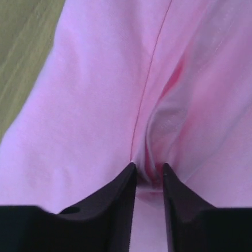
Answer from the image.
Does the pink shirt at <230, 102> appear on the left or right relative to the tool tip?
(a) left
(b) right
b
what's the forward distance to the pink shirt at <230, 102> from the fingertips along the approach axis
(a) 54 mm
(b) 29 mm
b
